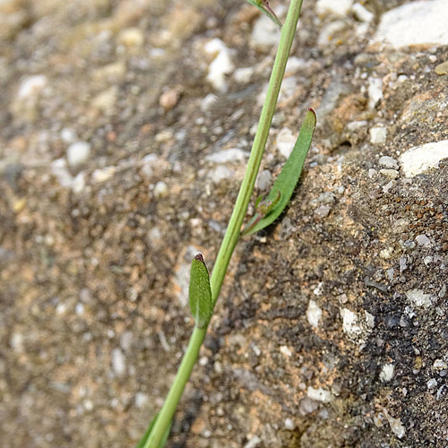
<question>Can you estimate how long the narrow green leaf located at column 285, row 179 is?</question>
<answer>I'd say 1.9 centimetres.</answer>
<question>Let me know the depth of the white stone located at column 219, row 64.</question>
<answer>The depth is 14.4 centimetres.</answer>
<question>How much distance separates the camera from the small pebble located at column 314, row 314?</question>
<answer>11.6 centimetres, roughly.</answer>
